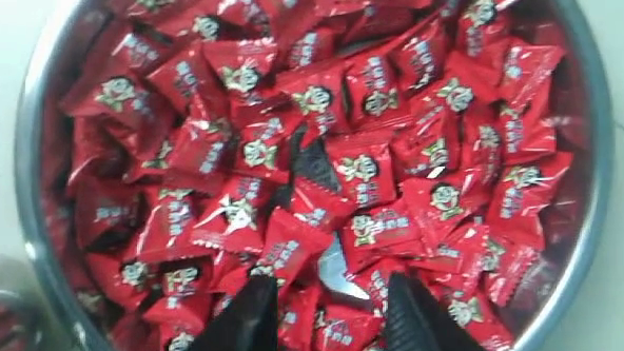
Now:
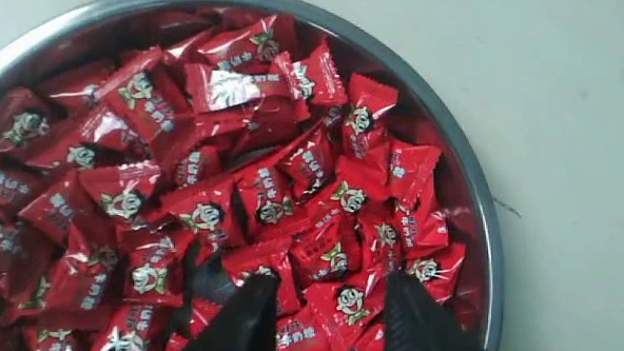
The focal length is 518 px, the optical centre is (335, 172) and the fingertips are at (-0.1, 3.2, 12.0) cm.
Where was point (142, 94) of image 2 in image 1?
out of view
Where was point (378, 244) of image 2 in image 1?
[481, 145]
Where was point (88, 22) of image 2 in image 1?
out of view
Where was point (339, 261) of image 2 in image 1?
[440, 158]
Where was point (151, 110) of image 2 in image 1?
out of view
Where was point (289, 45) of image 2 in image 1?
out of view
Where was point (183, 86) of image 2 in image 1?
out of view
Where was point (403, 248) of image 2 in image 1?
[503, 153]
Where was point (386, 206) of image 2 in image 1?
[491, 108]
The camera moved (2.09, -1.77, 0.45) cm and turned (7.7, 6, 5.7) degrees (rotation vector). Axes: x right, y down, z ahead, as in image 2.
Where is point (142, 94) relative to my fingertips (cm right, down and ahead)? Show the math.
Same point in image 1: out of view, so can't triangulate
Depth ≈ 20.2 cm
Right of the camera = (x − centre x) × depth / focal length = (142 − 335) × 20.2 / 518 = -7.5 cm
Down from the camera = (y − centre y) × depth / focal length = (94 − 172) × 20.2 / 518 = -3.0 cm
From the fingertips = (right, down, depth) − fingertips = (-7.5, -3.0, 20.2) − (-0.1, 3.2, 12.0) = (-7.4, -6.2, 8.2) cm
Would closing now pinch that exact spot? no
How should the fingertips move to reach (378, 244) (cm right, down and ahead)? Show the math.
Same point in image 1: (481, 145)
Lens distortion: small
Without the rotation = (481, 145) rotated by (-7.7, -6, -5.7) degrees = (424, 203)
Disparity in x = 424 − 378 = 46 px
Pixels from centre = 424 − 335 = 89 px
Depth = (focal length × move right − pixels from centre × move ahead) / disparity = (518 × 2.09 − 89 × 0.45) / 46 = (1082.62 − 40.05) / 46 = 1042.57 / 46 = 22.7 cm
Right of the camera = (x − centre x) × depth / focal length = (378 − 335) × 22.7 / 518 = 1.9 cm
Down from the camera = (y − centre y) × depth / focal length = (244 − 172) × 22.7 / 518 = 3.2 cm
From the fingertips = (right, down, depth) − fingertips = (1.9, 3.2, 22.7) − (-0.1, 3.2, 12.0) = (2.0, 0.0, 10.7) cm
Would closing now pinch that exact spot? no
